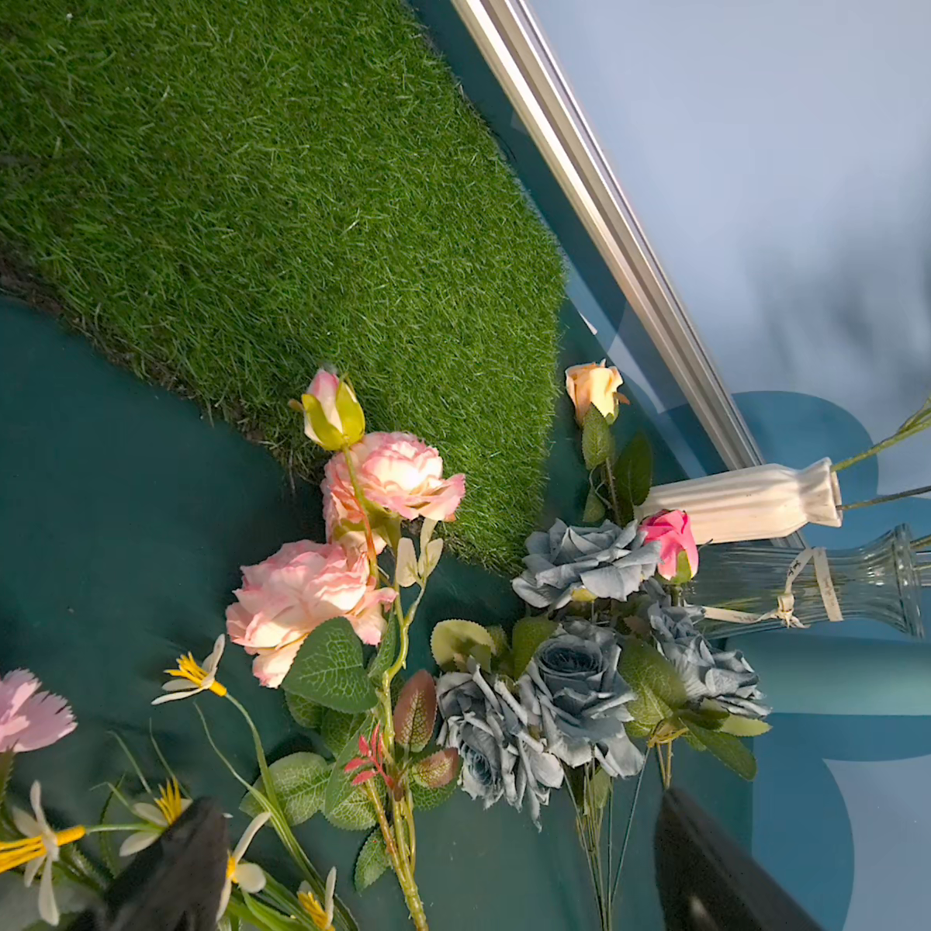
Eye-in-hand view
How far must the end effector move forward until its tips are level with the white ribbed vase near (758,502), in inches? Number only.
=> 12.0
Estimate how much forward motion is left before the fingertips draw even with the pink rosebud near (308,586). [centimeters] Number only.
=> 11.7
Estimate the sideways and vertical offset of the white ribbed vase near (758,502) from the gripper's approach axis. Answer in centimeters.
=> right: 25.2 / down: 9.9
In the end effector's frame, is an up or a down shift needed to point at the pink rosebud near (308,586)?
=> down
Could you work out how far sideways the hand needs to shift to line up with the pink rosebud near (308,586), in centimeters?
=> left: 5.5
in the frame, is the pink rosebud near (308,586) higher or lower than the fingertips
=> higher
